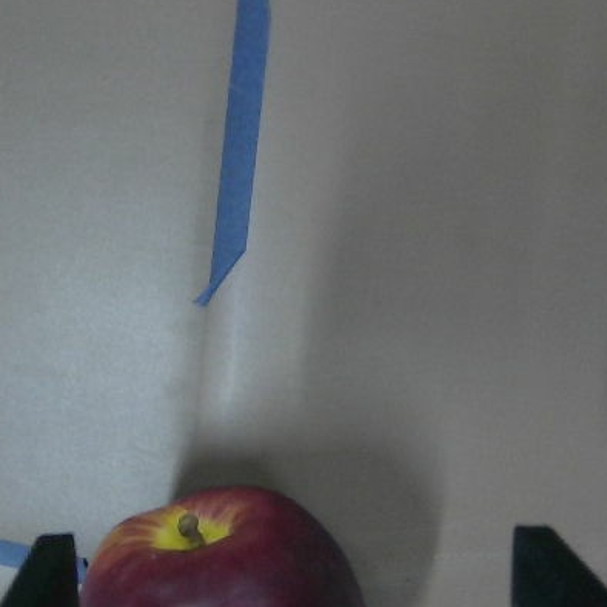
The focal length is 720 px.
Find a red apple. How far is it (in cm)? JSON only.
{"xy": [228, 572], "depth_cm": 17.8}
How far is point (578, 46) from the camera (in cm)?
18.6
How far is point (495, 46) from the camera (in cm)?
18.9
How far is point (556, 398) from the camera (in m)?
0.204
